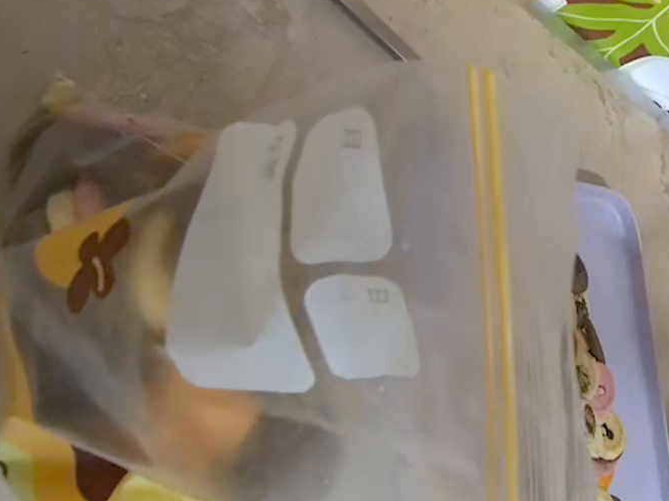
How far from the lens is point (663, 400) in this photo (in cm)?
49.8

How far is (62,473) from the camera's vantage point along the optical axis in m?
0.191

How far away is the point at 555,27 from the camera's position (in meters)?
0.497

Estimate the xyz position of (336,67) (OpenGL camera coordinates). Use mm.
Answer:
(4, 80, -324)

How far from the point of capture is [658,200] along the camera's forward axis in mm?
550

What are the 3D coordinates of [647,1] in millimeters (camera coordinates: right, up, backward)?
(243, 186, -484)

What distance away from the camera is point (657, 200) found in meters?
0.550

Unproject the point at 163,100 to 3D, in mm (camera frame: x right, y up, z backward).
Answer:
(-56, 51, -268)

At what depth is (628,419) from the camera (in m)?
0.448

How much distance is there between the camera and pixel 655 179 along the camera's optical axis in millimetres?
552

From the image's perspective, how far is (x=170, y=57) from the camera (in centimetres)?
27.2

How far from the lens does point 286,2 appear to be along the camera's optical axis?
1.016 feet
